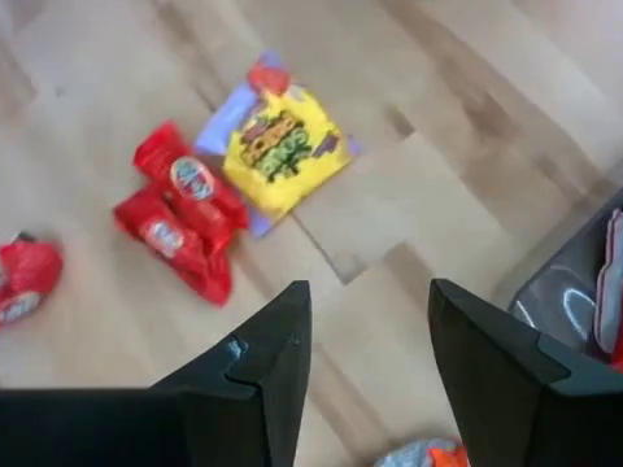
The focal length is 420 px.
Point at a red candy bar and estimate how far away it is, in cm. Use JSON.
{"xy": [144, 215], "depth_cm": 24.4}
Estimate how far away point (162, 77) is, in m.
0.273
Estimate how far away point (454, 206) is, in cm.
23.4
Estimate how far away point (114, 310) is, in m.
0.266
